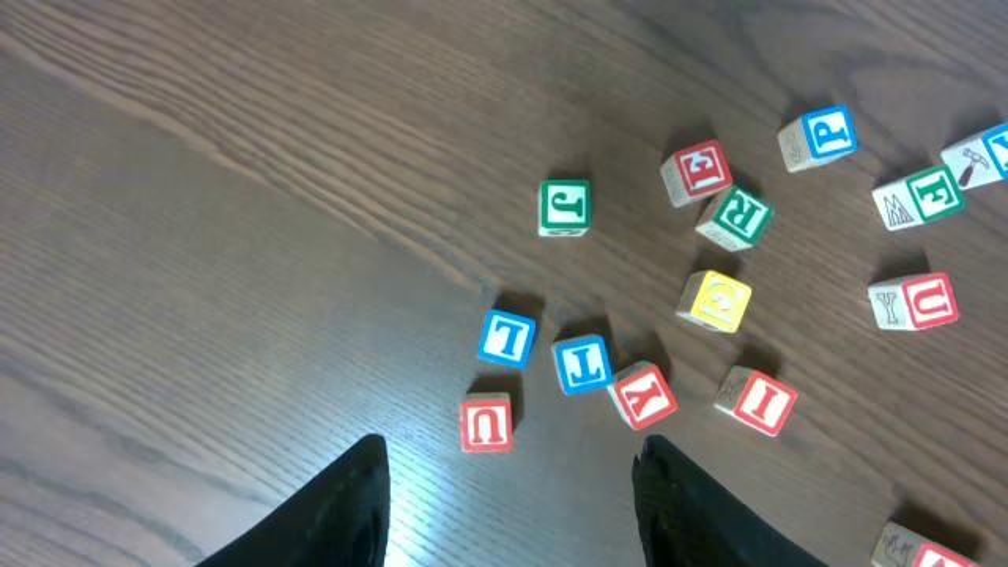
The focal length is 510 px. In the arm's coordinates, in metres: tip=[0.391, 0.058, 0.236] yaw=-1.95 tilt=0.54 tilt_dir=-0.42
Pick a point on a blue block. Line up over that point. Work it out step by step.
Blue block: at (509, 329)
Spot straight below the gripper: (497, 365)
Gap right in the image ≈ 0.007 m
Gap up in the image ≈ 0.025 m
Image right, in the arm's axes = (cos(yaw), sin(yaw)) = (cos(-1.95), sin(-1.95)) = (-0.370, -0.929)
Image up, in the arm's axes = (-sin(yaw), cos(yaw)) = (0.929, -0.370)
Move = gap right × image right + gap up × image up = 0.007 × (-0.370, -0.929) + 0.025 × (0.929, -0.370) = (0.021, -0.016) m
Goal = tip + move = (0.391, 0.058) + (0.021, -0.016) = (0.412, 0.042) m
Length of the move = √(0.021² + (-0.016)²) = 0.026 m
Lined up before moving (within 0.02 m)? 0.026 ≥ 0.02, so no
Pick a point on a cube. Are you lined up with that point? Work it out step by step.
Cube: at (816, 139)
Spot straight below the gripper: (497, 365)
Gap right in the image ≈ 0.198 m
Gap up in the image ≈ 0.143 m
Image right, in the arm's axes = (cos(yaw), sin(yaw)) = (cos(-1.95), sin(-1.95)) = (-0.370, -0.929)
Image up, in the arm's axes = (-sin(yaw), cos(yaw)) = (0.929, -0.370)
Move = gap right × image right + gap up × image up = 0.198 × (-0.370, -0.929) + 0.143 × (0.929, -0.370) = (0.060, -0.237) m
Goal = tip + move = (0.391, 0.058) + (0.060, -0.237) = (0.451, -0.179) m
Length of the move = √(0.060² + (-0.237)²) = 0.244 m
Lined up (within 0.02 m)? 0.244 ≥ 0.02, so no
